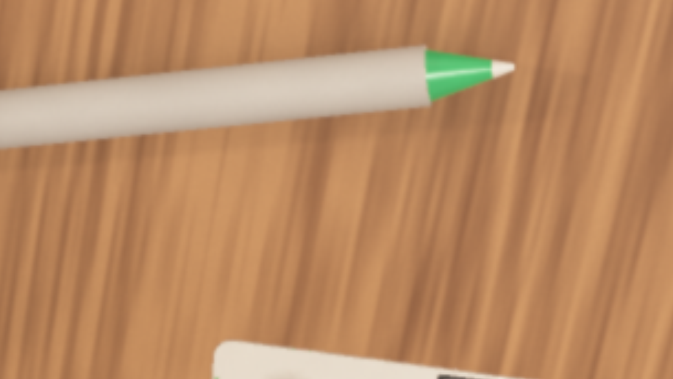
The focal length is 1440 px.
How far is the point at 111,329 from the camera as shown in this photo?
260 mm

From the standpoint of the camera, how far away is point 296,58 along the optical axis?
9.54 inches

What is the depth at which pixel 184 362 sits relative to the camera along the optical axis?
0.260 m

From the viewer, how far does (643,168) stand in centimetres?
24.0

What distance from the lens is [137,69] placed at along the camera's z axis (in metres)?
0.247

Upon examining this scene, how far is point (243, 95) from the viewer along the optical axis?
23.5 centimetres

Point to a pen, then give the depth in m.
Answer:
(76,111), 0.239 m

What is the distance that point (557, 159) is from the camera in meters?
0.241

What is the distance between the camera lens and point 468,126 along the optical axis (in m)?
0.242

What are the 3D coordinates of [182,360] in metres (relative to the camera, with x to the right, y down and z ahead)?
(-0.028, 0.031, 0.259)
